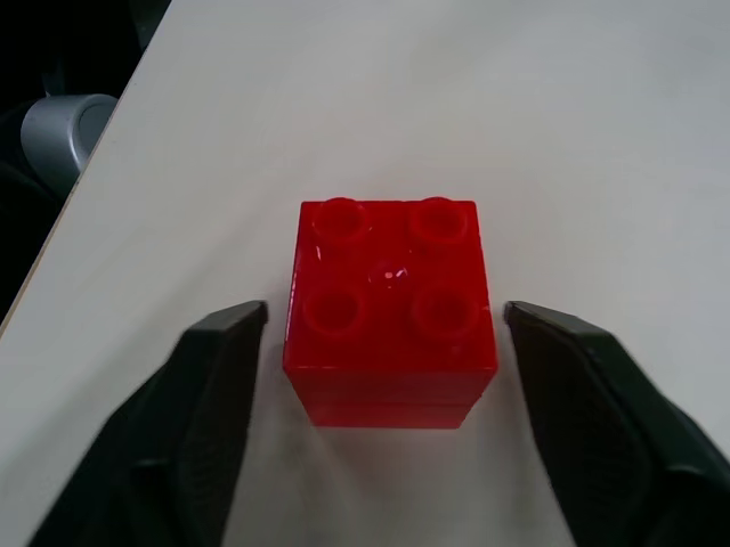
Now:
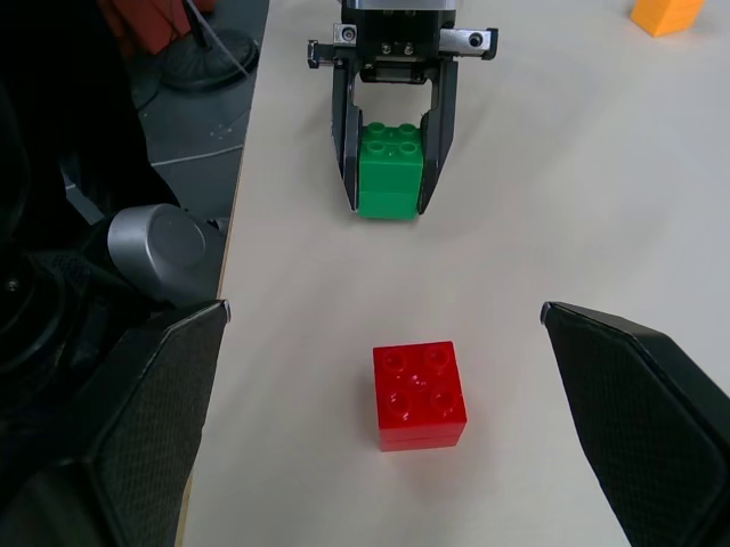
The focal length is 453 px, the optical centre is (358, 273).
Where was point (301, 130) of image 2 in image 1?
out of view
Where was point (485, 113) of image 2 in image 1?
out of view
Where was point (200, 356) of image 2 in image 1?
on the gripper
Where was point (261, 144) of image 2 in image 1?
out of view
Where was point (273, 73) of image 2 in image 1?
out of view
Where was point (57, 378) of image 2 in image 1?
out of view
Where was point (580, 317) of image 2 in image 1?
on the gripper
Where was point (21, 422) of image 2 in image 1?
out of view
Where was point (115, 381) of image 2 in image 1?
on the gripper
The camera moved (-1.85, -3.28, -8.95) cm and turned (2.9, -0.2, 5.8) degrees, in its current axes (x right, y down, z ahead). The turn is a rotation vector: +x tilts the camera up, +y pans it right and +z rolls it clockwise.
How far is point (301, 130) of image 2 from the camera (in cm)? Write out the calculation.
Same point in image 1: out of view, so can't triangulate
Estimated depth ≈ 30.7 cm
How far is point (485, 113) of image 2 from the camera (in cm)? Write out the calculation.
Same point in image 1: out of view, so can't triangulate
Estimated depth ≈ 30.0 cm
